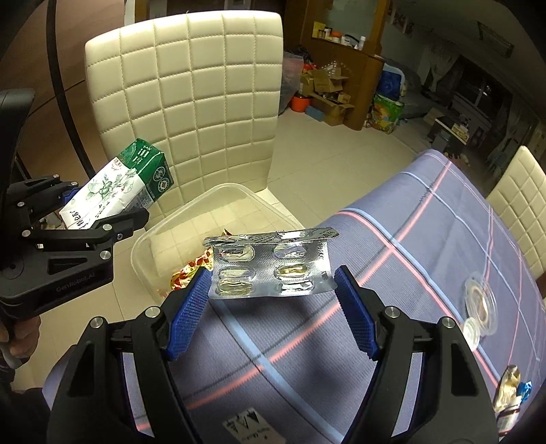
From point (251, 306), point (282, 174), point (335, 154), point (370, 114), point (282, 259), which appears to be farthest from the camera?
point (370, 114)

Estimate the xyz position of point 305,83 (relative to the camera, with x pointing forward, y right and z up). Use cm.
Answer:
(183.6, 34.2, 139.4)

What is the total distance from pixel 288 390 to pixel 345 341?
0.057m

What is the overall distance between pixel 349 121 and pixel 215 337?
2355mm

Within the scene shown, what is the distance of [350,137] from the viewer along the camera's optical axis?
74.51 inches

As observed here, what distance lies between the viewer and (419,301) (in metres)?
0.158

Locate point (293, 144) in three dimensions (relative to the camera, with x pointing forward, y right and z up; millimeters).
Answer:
(1670, 179, 620)

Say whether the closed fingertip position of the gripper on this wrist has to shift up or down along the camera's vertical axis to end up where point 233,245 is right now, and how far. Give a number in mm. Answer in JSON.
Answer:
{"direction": "up", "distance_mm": 21}

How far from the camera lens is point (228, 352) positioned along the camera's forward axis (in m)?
0.123

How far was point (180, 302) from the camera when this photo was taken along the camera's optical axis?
0.078 meters

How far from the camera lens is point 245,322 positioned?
13.9cm

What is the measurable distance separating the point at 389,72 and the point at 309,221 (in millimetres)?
2175

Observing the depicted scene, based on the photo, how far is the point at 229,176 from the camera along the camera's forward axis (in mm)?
534

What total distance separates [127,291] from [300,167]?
1346 millimetres

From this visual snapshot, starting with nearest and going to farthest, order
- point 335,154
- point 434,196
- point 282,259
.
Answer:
point 282,259, point 434,196, point 335,154

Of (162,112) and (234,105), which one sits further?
(234,105)

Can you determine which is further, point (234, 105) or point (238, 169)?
point (238, 169)

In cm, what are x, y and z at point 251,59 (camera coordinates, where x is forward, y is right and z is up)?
(32.9, -4.2, 31.6)

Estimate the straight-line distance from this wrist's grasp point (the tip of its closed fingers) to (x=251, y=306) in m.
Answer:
0.039

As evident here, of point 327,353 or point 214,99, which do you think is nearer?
point 327,353

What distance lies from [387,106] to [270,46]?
7.474 ft

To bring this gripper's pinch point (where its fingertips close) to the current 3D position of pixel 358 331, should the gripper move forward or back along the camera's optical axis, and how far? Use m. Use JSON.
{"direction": "back", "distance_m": 0.054}

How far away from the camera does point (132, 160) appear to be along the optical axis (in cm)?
14.2

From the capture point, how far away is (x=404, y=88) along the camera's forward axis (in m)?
2.000

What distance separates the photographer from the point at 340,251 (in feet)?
0.610

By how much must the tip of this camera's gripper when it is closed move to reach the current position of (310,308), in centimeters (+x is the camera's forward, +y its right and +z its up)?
(2.2, 2.8, -3.3)

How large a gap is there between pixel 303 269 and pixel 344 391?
0.105 m
